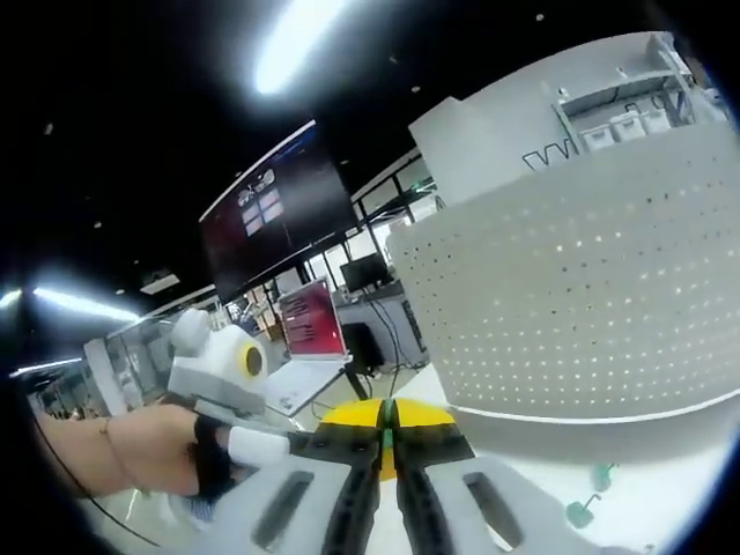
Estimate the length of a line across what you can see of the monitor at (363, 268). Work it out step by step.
Actual size ~ 35.1 cm
Endpoints: (360, 258), (369, 284)
Apparent size = sqrt((369 - 360)**2 + (284 - 258)**2) = 28 px
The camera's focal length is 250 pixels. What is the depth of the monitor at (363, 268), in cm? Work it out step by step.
Depth = focal length * actual size / apparent size = 250 * 35.1 / 28 = 313.4 cm
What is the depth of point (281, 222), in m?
0.62
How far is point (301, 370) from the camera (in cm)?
73.0
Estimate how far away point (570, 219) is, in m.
0.20
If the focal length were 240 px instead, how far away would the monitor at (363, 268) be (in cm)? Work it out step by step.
Depth = focal length * actual size / apparent size = 240 * 35.1 / 28 = 300.9 cm
